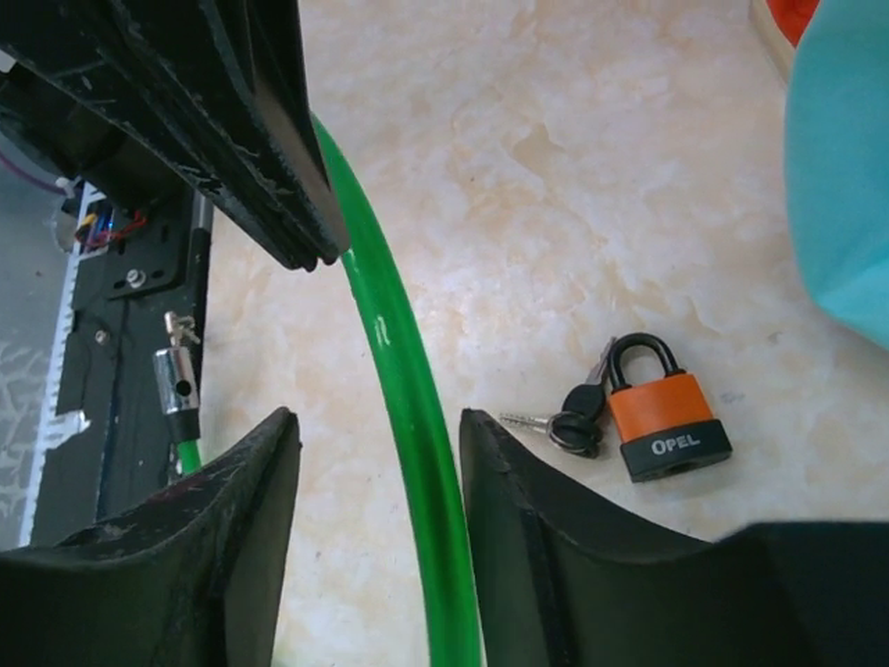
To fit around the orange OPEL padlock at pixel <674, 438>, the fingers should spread 42 millimetres.
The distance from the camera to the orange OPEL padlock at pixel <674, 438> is 271 millimetres.
